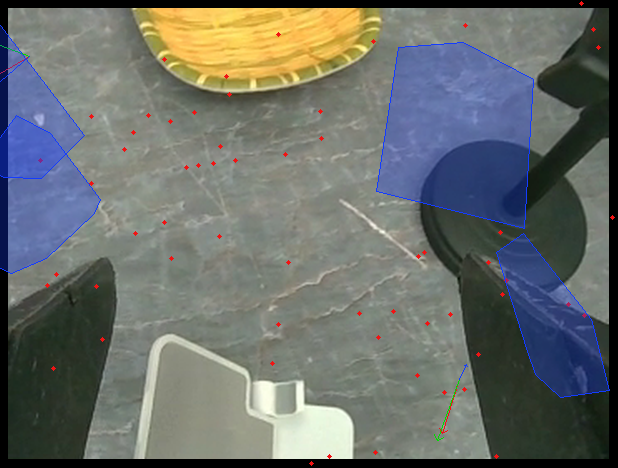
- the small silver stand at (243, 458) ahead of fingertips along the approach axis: 9mm
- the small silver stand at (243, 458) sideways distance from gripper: Left 20mm
